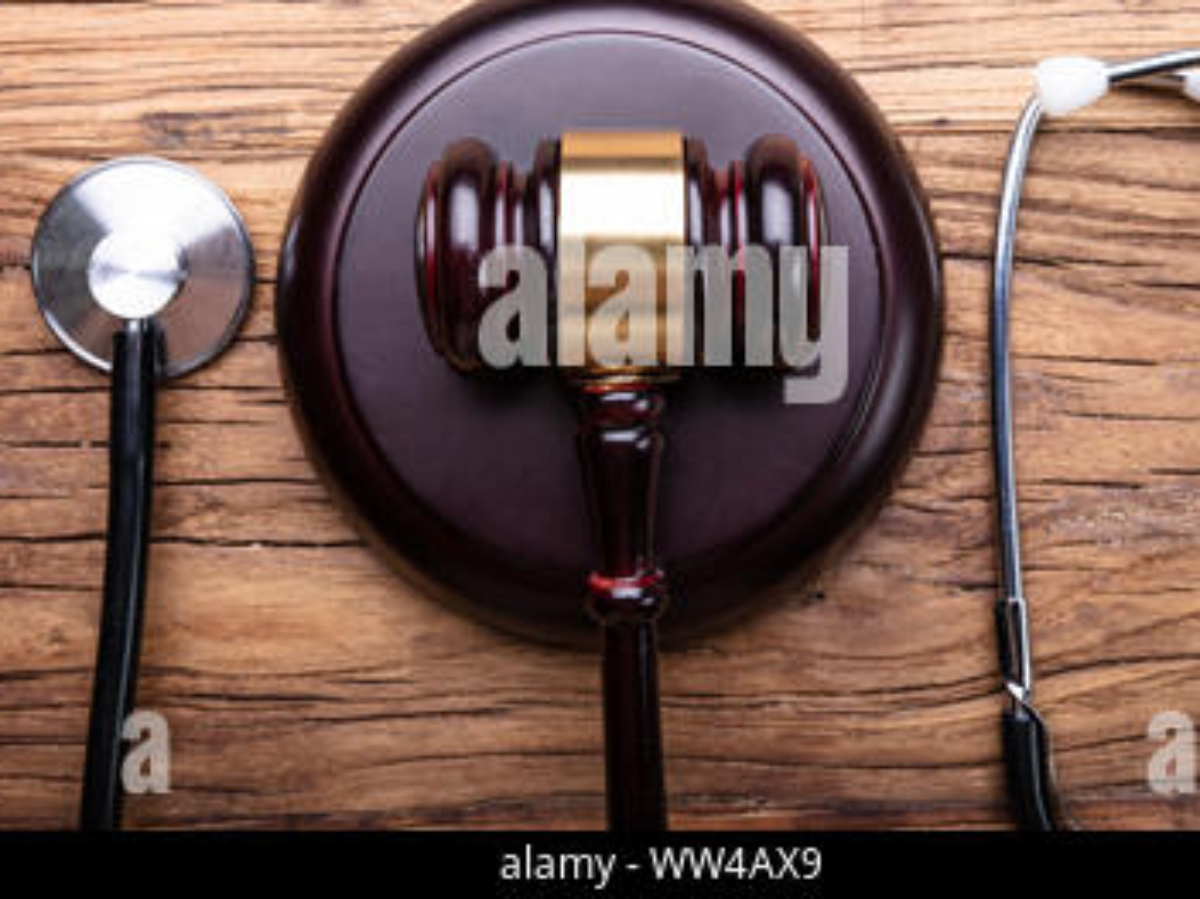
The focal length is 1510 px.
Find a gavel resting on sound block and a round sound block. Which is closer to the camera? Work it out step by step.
Gavel resting on sound block: pixel (630, 350), depth ≈ 27.8 cm
Round sound block: pixel (517, 428), depth ≈ 31.0 cm
Depths: 27.8 < 31.0
Answer: gavel resting on sound block
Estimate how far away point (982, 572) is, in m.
0.341
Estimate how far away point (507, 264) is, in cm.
27.5
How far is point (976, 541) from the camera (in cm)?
34.1
